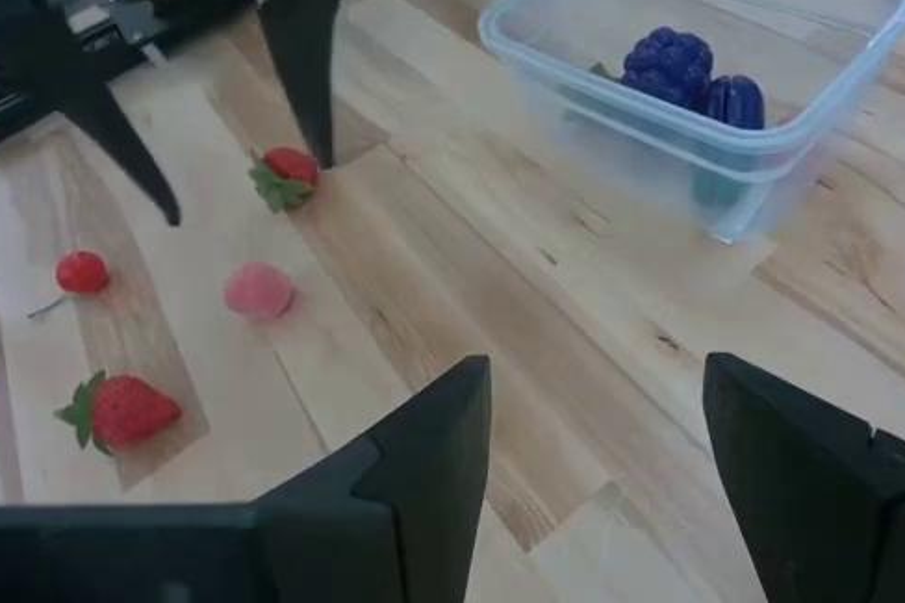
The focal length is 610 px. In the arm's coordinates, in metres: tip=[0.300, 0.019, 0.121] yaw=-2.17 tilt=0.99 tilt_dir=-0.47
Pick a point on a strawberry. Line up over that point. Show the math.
Strawberry: at (117, 414)
Spot straight below the gripper: (645, 543)
Error right in the picture: about -0.239 m
Error up in the picture: about 0.061 m
Picture right, in the arm's axes = (cos(yaw), sin(yaw)) = (cos(-2.17), sin(-2.17)) = (-0.564, -0.826)
Picture up, in the arm's axes = (-sin(yaw), cos(yaw)) = (0.826, -0.564)
Move = error right * picture right + error up * picture up = -0.239 * (-0.564, -0.826) + 0.061 * (0.826, -0.564) = (0.185, 0.163) m
Target = tip + move = (0.300, 0.019) + (0.185, 0.163) = (0.485, 0.182) m
Distance to move = sqrt(0.185^2 + 0.163^2) = 0.247 m
Lined up before the move (within 0.02 m)? 0.247 >= 0.02, so no
